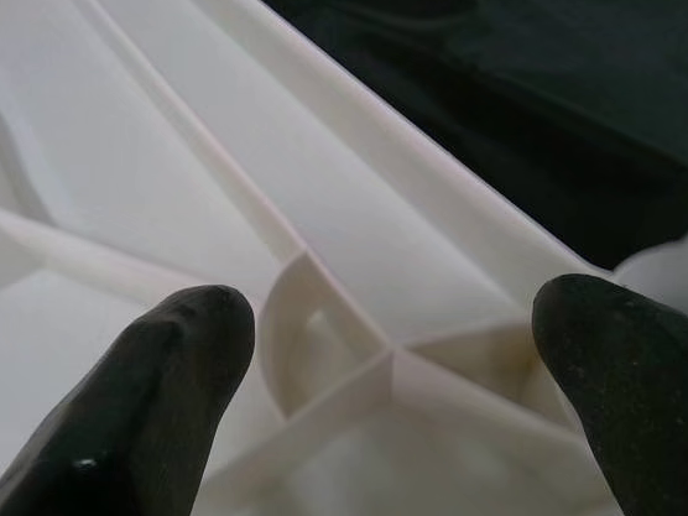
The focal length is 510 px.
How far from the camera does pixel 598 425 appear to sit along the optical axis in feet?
0.26

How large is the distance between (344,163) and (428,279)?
55 mm

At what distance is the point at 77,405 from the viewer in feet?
0.19

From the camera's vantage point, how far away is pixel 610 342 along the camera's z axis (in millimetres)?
79

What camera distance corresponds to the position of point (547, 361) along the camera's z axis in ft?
0.33

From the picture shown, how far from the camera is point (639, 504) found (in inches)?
2.75

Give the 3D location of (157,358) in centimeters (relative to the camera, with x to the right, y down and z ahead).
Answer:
(-2.5, 1.3, 6.8)

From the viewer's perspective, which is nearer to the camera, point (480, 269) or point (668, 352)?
point (668, 352)

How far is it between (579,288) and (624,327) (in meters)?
0.02

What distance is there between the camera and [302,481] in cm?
13.0

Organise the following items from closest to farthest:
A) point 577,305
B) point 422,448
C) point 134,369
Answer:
1. point 134,369
2. point 577,305
3. point 422,448

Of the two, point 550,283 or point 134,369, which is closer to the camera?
point 134,369

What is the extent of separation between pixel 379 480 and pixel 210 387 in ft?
0.21

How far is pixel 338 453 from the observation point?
5.10 inches

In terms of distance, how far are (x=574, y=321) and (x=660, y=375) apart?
0.075 feet

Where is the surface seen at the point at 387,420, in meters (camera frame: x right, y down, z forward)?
(0.011, 0.042, 0.129)

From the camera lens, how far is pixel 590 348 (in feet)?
0.28

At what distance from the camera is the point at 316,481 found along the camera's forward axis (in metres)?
0.13

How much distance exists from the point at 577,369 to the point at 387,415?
0.06m

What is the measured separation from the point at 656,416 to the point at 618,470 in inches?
0.52

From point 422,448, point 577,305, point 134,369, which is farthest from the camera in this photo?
point 422,448

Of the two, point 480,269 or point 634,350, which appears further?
point 480,269

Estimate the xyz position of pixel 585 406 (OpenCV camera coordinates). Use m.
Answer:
(0.041, 0.025, 0.083)
